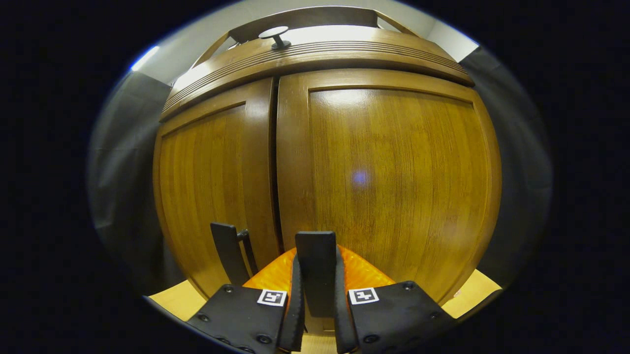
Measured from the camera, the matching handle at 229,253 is 5 inches away.
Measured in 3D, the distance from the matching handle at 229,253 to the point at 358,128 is 7 inches.
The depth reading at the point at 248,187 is 6 inches.
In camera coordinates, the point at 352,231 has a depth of 6 inches.
